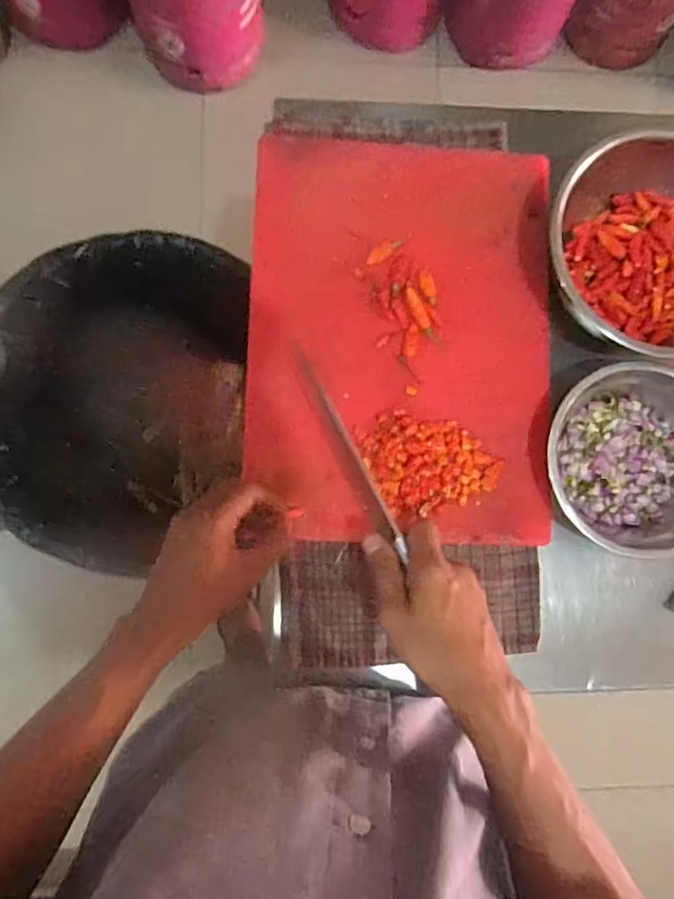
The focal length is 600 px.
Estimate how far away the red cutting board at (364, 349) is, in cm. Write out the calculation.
Endpoints: (359, 140), (359, 539)
Actual span ≈ 38.3 cm
Apparent span = 539 − 140 = 399 px
Distance = focal length × actual span / apparent span = 600 × 38.3 / 399 = 57.6 cm
